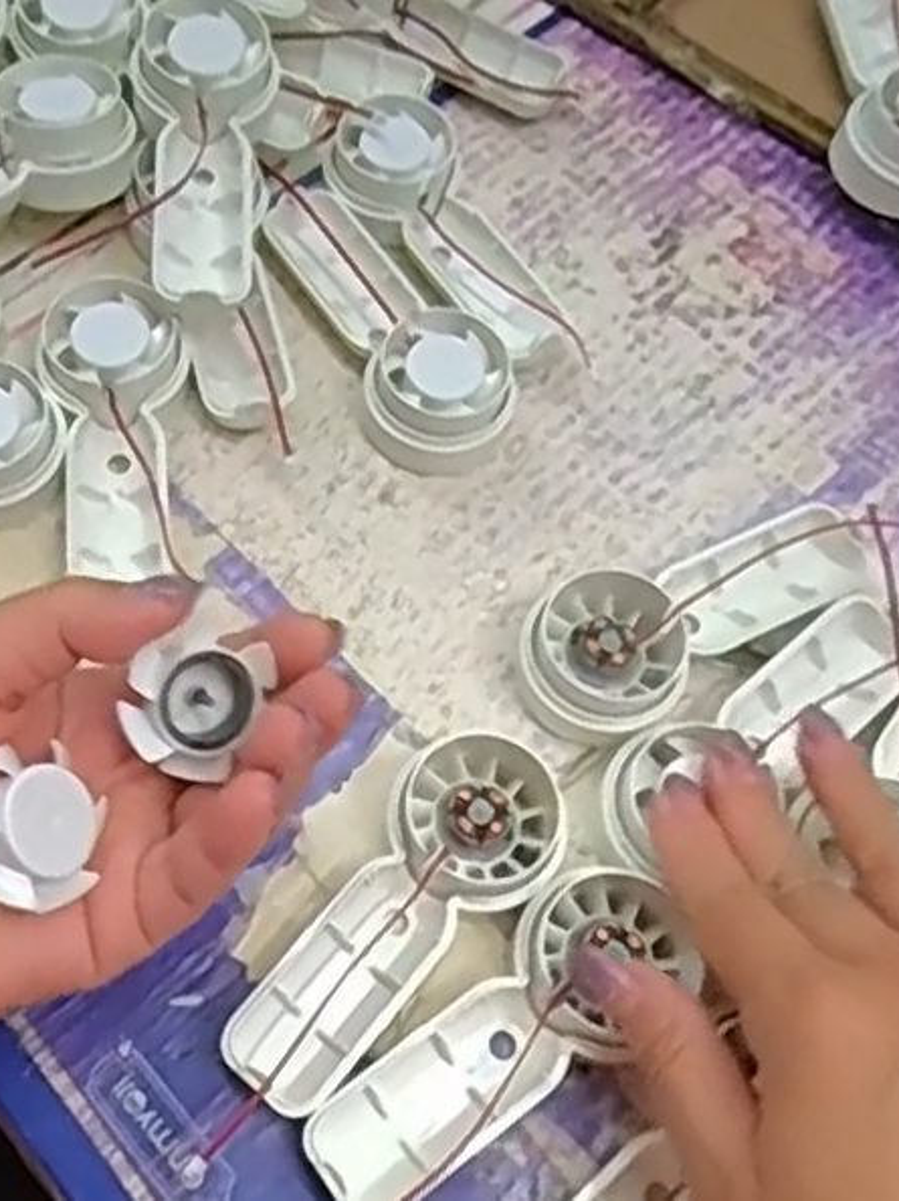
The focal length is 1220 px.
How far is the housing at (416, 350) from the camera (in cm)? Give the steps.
Edges: (276, 170), (434, 474)
True size ~ 11.3 cm
Apparent size = sqrt((434 - 276)**2 + (474 - 170)**2) = 343 px
Distance from the camera = focal length * true size / apparent size = 1220 * 11.3 / 343 = 40.2 cm
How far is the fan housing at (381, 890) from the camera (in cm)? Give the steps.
Edges: (229, 1069), (541, 758)
True size ~ 11.5 cm
Apparent size = sqrt((541 - 229)**2 + (1069 - 758)**2) = 441 px
Distance from the camera = focal length * true size / apparent size = 1220 * 11.5 / 441 = 31.8 cm
